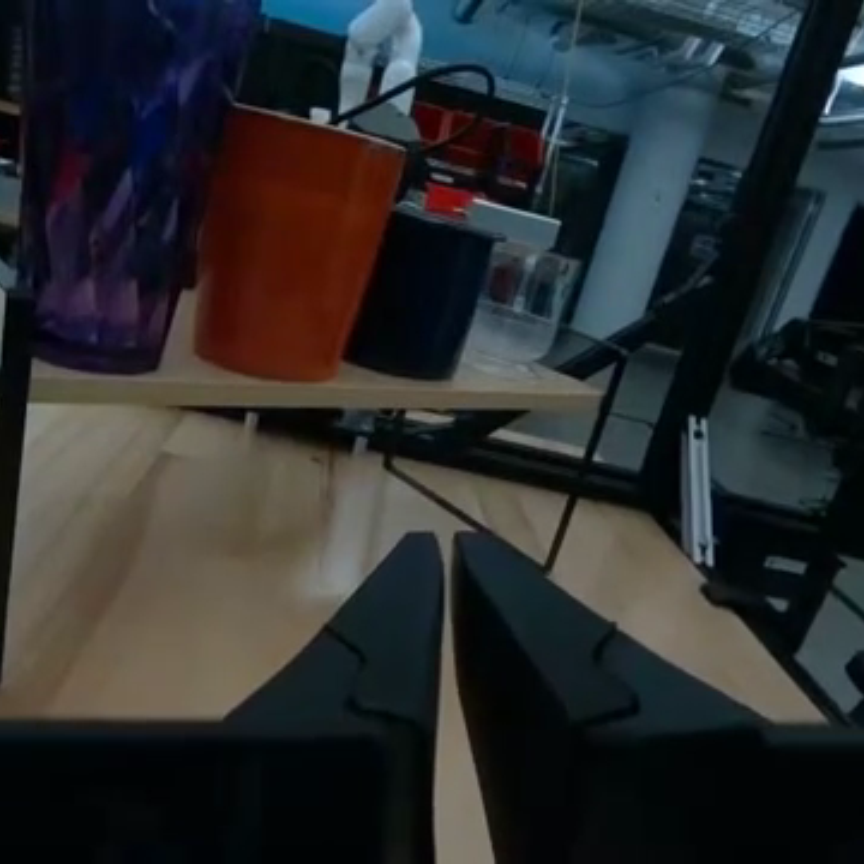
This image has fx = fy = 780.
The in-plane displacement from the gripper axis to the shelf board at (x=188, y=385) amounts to 9.7 cm to the left and 3.9 cm down.
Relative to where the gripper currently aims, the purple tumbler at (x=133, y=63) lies 10.1 cm to the left and 8.8 cm up.
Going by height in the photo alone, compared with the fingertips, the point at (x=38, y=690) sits lower.
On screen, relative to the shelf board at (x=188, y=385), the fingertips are lower.
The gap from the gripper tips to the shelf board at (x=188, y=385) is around 25.6 cm.
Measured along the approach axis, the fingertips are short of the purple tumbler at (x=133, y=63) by 21.2 cm.
